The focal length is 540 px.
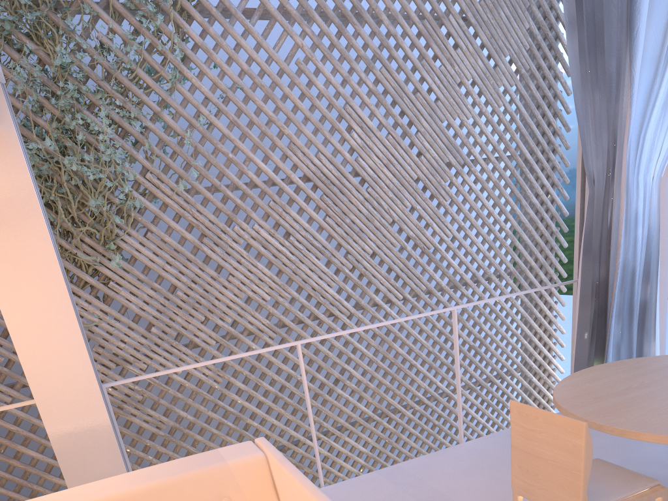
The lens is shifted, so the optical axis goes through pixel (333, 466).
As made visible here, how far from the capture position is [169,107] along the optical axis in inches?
108

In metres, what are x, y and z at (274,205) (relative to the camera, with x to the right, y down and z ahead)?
(-0.33, -1.46, 2.99)

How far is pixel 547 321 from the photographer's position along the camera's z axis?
14.4 feet

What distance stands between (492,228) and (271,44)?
2071 millimetres

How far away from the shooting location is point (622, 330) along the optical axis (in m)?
1.91

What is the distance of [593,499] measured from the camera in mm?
1055

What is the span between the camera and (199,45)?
261cm

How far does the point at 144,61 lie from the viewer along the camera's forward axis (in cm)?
257

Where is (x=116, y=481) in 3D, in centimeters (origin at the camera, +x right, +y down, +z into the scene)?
(-46, 3, 114)

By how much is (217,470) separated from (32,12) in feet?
8.62

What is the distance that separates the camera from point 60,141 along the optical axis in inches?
96.3

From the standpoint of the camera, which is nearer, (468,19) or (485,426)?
(468,19)

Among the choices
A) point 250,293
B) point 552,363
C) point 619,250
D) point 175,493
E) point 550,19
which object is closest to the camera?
point 175,493

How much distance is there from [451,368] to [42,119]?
110 inches

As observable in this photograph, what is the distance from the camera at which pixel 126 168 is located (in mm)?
2598

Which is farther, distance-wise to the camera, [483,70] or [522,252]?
[522,252]

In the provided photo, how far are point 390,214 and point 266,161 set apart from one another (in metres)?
0.84

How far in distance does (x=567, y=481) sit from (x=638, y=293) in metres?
1.19

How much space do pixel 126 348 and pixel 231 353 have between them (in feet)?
1.98

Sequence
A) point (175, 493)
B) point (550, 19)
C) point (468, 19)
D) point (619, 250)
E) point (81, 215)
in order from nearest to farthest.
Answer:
1. point (175, 493)
2. point (619, 250)
3. point (81, 215)
4. point (468, 19)
5. point (550, 19)

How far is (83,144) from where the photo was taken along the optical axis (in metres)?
2.52

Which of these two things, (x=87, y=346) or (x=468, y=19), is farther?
(x=468, y=19)

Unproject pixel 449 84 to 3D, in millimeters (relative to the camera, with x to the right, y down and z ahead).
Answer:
(711, -2358, 3314)
